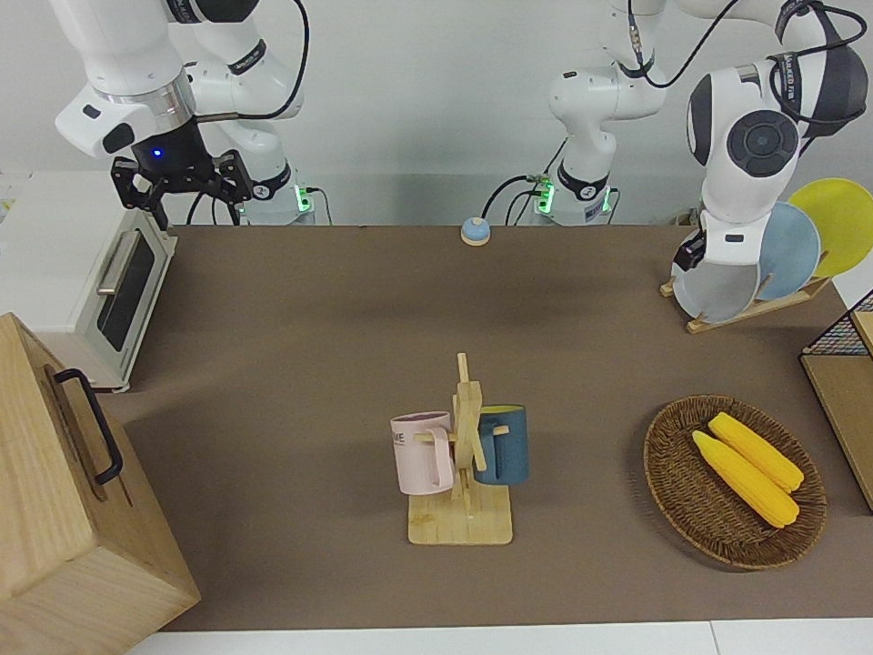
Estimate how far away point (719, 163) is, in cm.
63.6
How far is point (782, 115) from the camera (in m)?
0.597
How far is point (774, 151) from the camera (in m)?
0.595
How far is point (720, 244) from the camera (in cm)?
73.3
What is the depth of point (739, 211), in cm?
69.1
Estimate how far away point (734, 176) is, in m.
0.624
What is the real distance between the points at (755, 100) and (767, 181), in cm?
9.4
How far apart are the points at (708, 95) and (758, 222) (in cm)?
17.6
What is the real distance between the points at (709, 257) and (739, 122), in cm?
18.9
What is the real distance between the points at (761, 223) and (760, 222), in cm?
0.2
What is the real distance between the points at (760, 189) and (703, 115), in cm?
11.7
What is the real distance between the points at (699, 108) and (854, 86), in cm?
15.4
